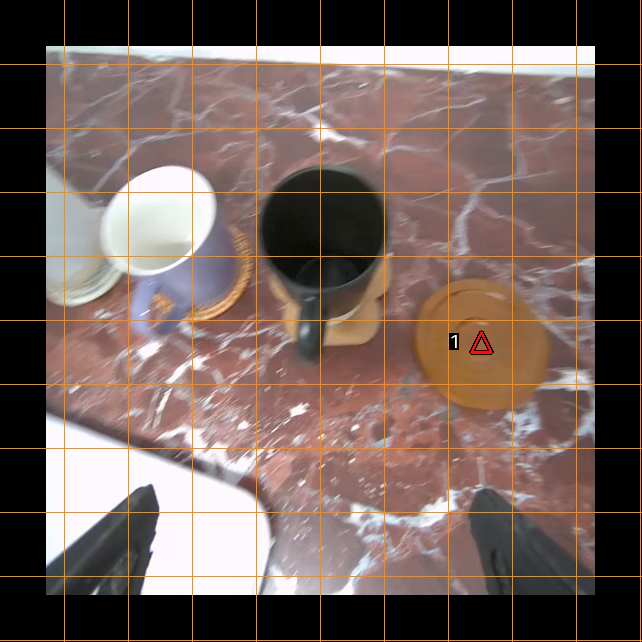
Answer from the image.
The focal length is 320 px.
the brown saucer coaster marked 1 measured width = 11 cm
